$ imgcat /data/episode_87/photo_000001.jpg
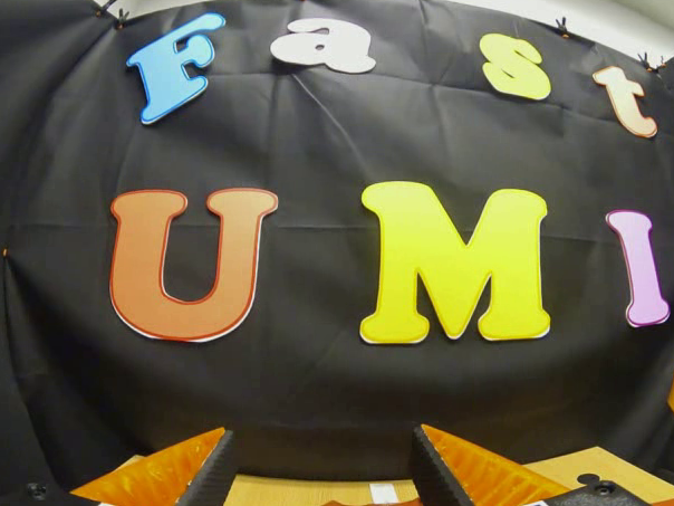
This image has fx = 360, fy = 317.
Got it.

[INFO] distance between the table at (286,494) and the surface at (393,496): 8.1 in.
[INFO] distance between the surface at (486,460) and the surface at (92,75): 41.9 in.
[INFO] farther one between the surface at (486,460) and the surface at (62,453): The surface at (62,453).
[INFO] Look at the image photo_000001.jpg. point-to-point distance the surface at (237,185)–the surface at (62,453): 31.6 in.
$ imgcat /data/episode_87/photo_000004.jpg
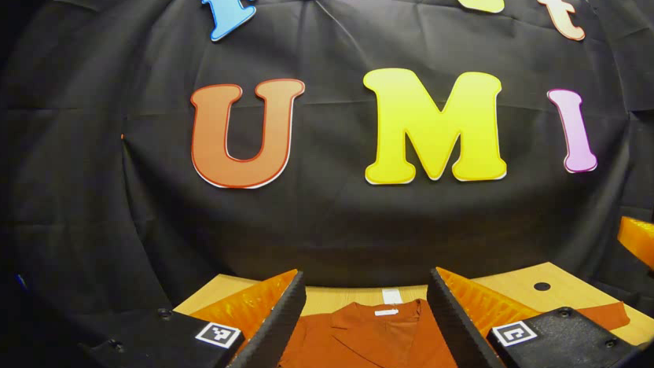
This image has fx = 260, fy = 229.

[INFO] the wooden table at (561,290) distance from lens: 15.6 in.
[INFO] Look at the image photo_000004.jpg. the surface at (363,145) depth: 22.5 in.
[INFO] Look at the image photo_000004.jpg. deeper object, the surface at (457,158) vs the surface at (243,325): The surface at (457,158).
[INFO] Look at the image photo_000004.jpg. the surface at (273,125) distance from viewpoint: 23.8 in.
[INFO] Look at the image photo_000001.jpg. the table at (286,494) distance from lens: 21.0 in.
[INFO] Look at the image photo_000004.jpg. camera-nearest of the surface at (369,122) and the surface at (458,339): The surface at (458,339).
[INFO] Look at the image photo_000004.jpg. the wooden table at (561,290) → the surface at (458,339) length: 27.7 in.
